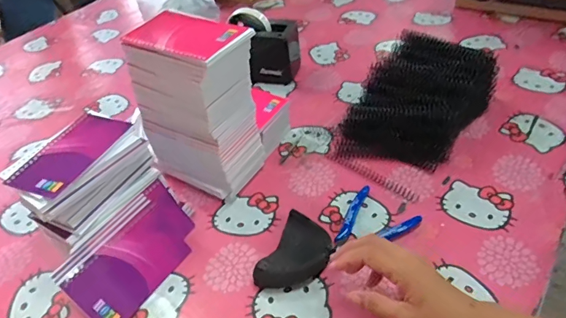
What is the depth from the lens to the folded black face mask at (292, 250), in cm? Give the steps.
Edges: (306, 216), (260, 289)
Physical size across the line of sight ≈ 9.9 cm
Size in the image = √((306 − 260)² + (289 − 216)²) = 86 px
Focal length ≈ 440 px
Depth = focal length × physical size / size in the image = 440 × 9.9 / 86 = 50.7 cm
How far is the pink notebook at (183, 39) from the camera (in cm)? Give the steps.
Edges: (121, 43), (246, 30)
Physical size across the line of sight ≈ 14.3 cm
Size in the image = √((246 − 121)² + (43 − 30)²) = 126 px
Depth = focal length × physical size / size in the image = 440 × 14.3 / 126 = 49.9 cm
